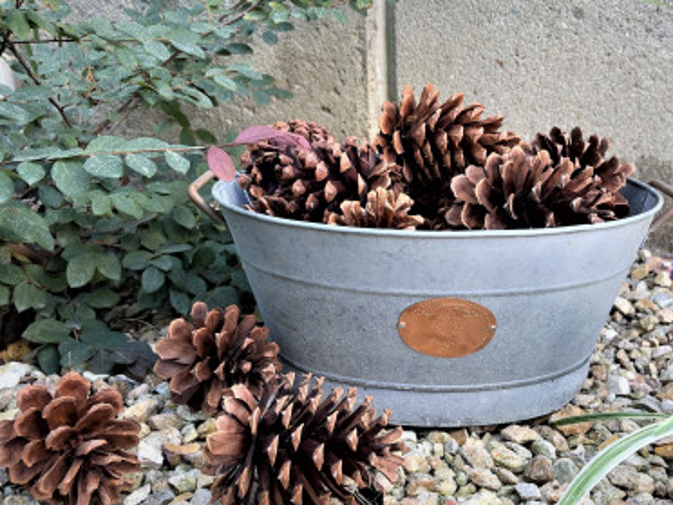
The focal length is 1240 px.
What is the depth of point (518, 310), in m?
0.951
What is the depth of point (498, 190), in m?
0.952
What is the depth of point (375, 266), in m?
0.920
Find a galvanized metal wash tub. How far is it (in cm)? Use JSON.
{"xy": [440, 304], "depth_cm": 93.5}
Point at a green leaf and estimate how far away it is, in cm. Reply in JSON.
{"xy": [623, 455], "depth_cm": 80.0}
